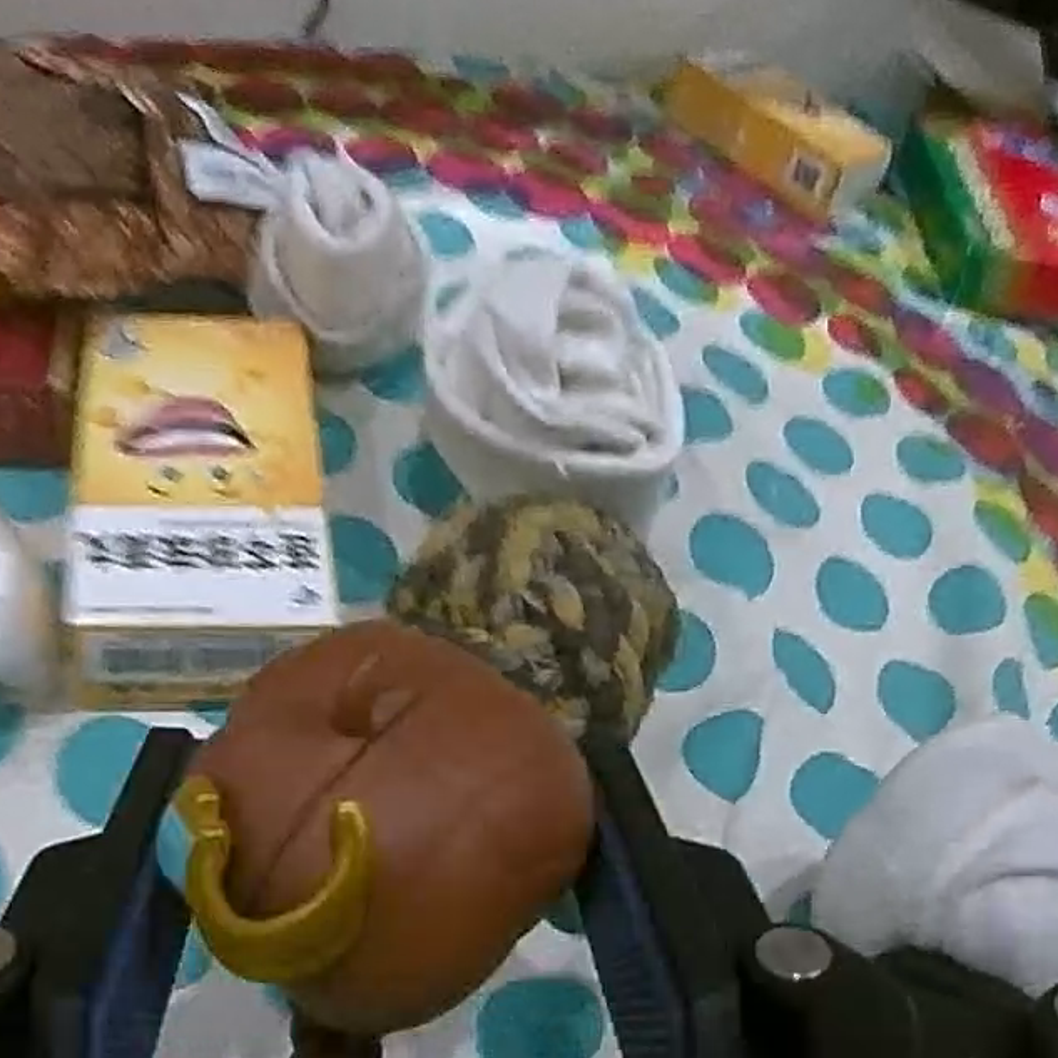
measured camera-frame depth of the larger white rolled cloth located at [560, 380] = 207 millimeters.
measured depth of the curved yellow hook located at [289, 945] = 81 millimeters.
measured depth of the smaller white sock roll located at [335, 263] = 222 millimeters.
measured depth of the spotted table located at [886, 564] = 264 millimeters.
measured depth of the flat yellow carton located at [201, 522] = 200 millimeters.
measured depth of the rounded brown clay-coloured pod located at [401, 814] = 86 millimeters.
